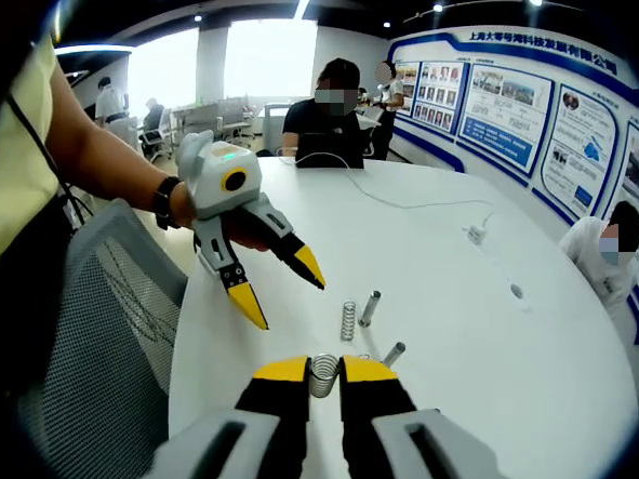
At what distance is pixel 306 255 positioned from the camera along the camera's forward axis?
0.786ft

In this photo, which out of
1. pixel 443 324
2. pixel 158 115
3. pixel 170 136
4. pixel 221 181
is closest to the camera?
pixel 221 181

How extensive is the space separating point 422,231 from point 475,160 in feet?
8.080

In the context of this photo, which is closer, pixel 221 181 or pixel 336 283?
pixel 221 181

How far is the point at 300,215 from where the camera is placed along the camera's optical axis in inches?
18.45

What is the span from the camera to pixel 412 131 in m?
3.297

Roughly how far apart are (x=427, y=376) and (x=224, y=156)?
1.065 ft

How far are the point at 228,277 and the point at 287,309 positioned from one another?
0.363 feet

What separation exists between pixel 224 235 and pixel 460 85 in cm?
325.3

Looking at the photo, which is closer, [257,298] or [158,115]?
[257,298]

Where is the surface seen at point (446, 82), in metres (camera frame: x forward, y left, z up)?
(2.227, -1.704, 2.191)

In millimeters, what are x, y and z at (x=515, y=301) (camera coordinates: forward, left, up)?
(311, -381, -115)

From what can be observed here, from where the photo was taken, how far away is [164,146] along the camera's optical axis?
3.264 m

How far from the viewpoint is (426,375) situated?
0.705 ft

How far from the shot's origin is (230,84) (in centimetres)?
337.0

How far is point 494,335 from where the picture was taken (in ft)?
0.833

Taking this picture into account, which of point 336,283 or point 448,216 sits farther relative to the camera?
point 448,216

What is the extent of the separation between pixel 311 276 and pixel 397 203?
40.3 centimetres

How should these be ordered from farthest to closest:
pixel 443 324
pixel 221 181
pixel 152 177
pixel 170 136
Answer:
pixel 170 136 > pixel 443 324 > pixel 152 177 > pixel 221 181

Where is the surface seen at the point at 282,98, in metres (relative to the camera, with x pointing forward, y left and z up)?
(3.782, 0.725, 2.727)

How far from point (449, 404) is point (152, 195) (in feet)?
1.493

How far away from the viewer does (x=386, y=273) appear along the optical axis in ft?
1.159

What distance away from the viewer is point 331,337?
25.6 cm
